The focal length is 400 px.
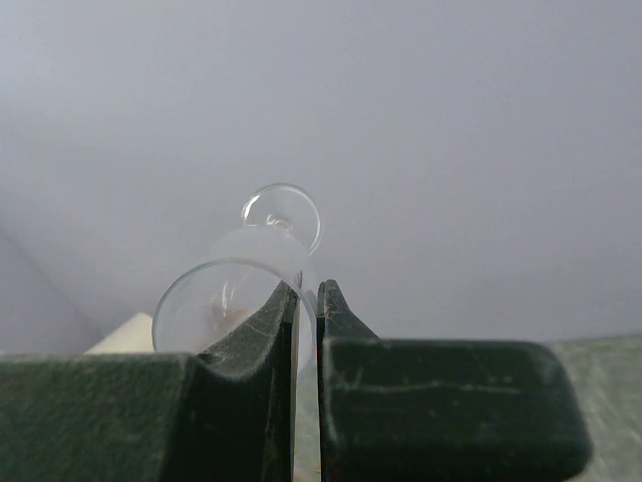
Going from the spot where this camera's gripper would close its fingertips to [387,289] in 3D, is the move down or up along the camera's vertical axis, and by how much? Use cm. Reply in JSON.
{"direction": "down", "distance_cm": 7.3}

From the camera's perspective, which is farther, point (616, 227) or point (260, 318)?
point (616, 227)

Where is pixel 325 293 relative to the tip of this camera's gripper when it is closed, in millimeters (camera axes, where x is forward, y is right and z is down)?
(-25, 2, 1)

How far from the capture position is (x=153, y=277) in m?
0.794

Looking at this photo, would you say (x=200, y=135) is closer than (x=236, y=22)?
No

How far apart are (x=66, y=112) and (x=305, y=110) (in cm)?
38.9

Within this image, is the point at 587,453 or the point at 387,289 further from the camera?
the point at 387,289

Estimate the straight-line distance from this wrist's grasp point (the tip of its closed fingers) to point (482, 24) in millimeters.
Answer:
419

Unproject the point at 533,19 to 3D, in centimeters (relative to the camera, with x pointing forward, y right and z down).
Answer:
(42.0, 22.0, -23.5)

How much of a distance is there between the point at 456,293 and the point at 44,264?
84.9cm

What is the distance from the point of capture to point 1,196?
0.750m

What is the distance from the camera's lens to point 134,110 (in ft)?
1.926

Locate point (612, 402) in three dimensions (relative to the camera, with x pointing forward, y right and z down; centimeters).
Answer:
(55.7, 40.5, 23.4)

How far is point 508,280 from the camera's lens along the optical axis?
623 millimetres

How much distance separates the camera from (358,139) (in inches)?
21.34

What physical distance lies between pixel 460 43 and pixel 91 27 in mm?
481

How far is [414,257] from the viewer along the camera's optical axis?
0.637 metres

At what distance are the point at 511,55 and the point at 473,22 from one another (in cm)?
5.7

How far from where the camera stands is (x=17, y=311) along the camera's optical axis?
2.631 ft

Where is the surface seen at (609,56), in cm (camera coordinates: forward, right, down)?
(42.4, 30.6, -19.7)

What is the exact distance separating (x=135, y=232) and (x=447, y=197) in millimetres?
559

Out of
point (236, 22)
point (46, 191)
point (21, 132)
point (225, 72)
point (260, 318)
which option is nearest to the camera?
point (260, 318)

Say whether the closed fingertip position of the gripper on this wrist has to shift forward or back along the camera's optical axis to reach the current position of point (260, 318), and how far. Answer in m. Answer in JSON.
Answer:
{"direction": "back", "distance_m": 0.047}

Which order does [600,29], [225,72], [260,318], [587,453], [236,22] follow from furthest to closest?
[225,72], [236,22], [600,29], [260,318], [587,453]

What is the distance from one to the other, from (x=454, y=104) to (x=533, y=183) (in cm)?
15.2

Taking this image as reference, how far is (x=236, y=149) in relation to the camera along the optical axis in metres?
0.590

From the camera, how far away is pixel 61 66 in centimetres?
56.8
